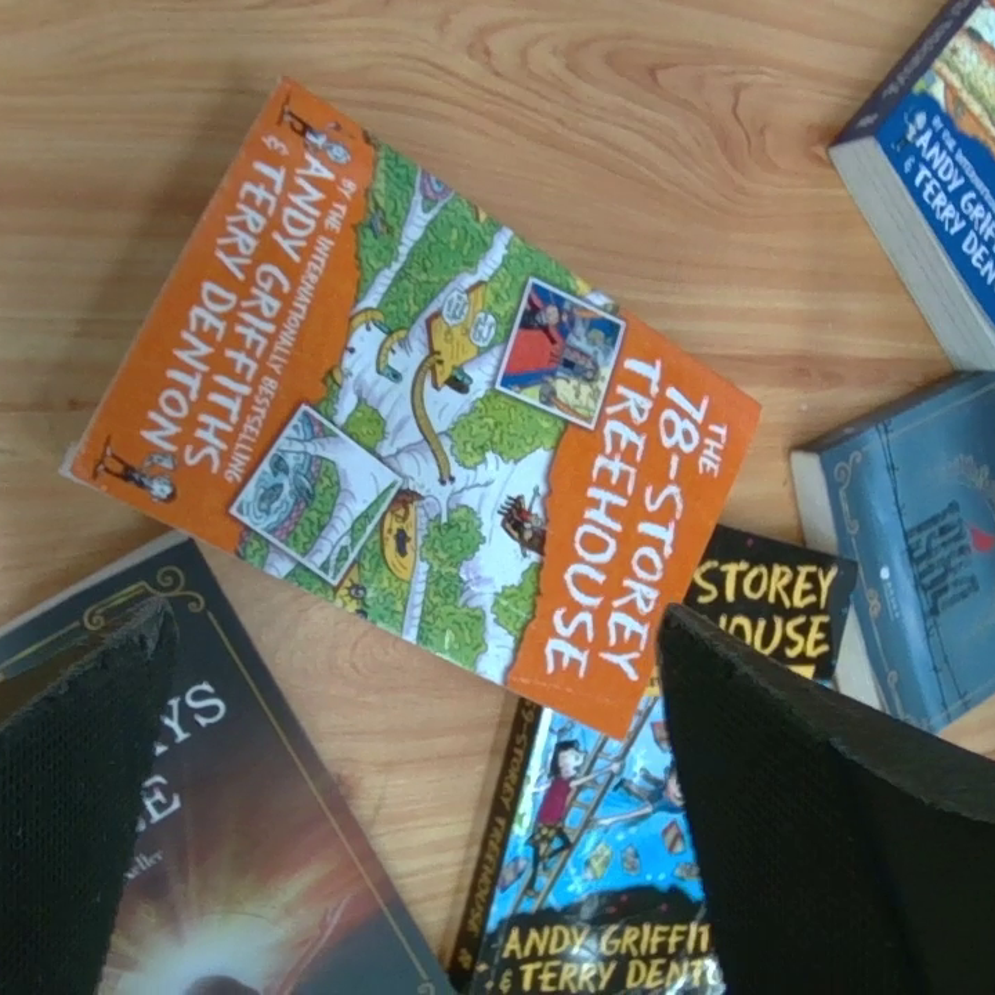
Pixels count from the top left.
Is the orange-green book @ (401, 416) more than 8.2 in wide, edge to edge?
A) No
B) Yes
A
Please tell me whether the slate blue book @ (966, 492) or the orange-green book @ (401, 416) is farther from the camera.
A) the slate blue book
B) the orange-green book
A
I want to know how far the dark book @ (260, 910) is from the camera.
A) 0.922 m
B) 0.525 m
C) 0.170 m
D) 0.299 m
D
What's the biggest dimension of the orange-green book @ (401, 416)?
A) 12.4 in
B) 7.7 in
B
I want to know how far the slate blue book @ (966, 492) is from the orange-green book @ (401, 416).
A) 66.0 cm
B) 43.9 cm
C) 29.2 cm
C
